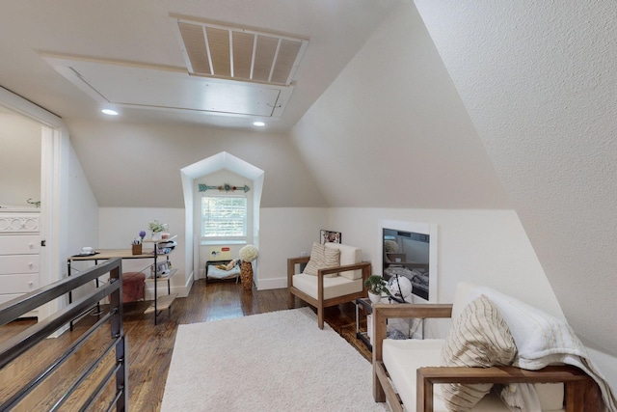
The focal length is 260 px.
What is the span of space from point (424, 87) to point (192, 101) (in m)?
1.84

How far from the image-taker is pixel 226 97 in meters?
2.15

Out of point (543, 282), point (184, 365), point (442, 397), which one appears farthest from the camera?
point (184, 365)

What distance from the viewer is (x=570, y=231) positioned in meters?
0.99

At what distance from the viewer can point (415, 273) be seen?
8.61 ft

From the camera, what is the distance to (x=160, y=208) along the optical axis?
151 inches

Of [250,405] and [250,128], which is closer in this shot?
[250,405]

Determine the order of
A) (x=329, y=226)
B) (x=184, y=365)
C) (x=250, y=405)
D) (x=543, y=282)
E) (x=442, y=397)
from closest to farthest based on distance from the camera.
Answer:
(x=442, y=397)
(x=543, y=282)
(x=250, y=405)
(x=184, y=365)
(x=329, y=226)

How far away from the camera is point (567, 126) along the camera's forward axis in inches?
30.4

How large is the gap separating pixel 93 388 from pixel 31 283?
192cm

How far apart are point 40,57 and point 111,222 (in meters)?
2.61

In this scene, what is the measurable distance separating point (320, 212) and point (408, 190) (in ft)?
7.76

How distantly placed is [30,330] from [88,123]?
300 centimetres

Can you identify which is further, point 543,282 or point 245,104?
point 245,104

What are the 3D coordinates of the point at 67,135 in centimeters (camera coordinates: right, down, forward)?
(-267, -78, 289)

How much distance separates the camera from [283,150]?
11.7 feet

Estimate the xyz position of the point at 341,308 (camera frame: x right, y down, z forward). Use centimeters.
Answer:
(44, 136, 349)

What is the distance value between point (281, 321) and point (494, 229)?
2297mm

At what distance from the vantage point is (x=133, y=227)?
3783 mm

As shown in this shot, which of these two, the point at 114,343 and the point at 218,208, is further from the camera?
the point at 218,208

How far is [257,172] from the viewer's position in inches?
161

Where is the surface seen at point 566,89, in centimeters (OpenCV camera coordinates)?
(71, -32, 72)

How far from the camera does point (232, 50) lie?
155 centimetres
